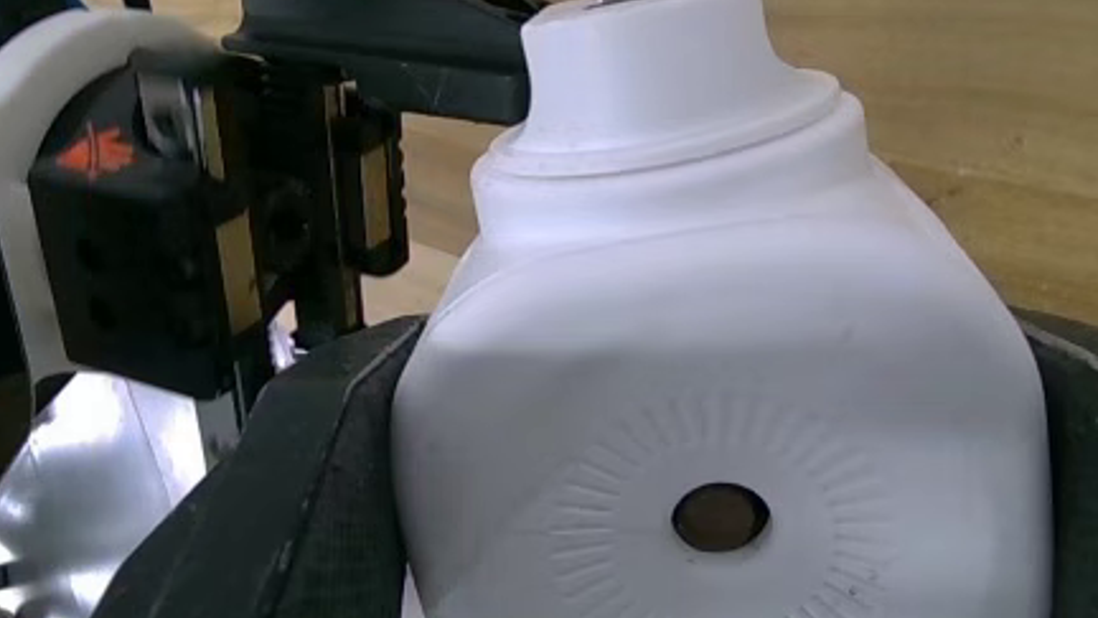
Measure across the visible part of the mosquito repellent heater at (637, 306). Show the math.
Real span ≈ 4.6 cm
Edge pixels: (427, 326), (981, 274)
Span in the image = sqrt((981 - 427)^2 + (326 - 274)^2) = 556 px
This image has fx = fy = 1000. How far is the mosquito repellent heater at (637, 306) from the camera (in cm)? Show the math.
Depth = focal length * real span / span in the image = 1000 * 4.6 / 556 = 8.3 cm
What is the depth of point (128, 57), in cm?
15.6
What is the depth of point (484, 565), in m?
0.086
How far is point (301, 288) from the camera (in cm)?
17.3
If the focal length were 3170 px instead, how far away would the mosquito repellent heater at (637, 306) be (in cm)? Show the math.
Depth = focal length * real span / span in the image = 3170 * 4.6 / 556 = 26.2 cm
